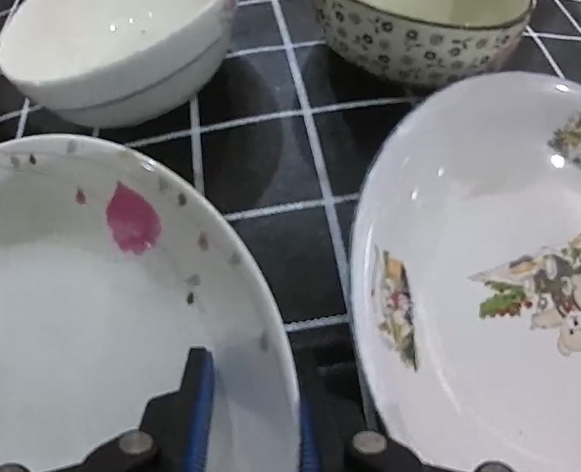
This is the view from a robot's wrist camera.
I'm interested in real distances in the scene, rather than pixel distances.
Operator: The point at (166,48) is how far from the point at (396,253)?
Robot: 10.5 cm.
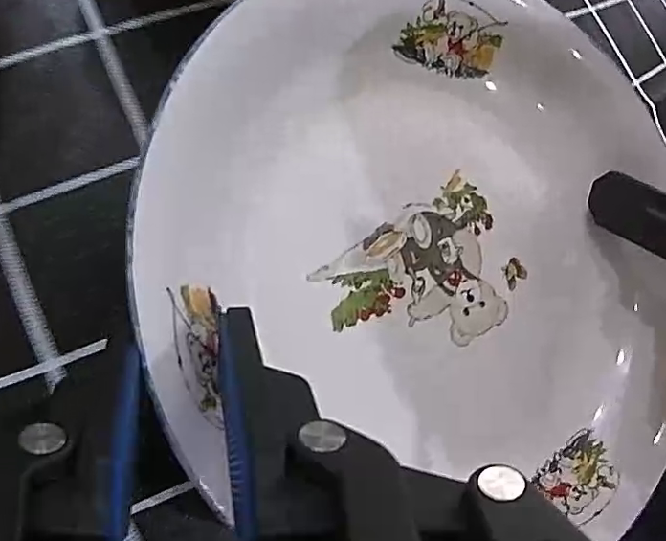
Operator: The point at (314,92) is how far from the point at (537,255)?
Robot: 8.8 cm.
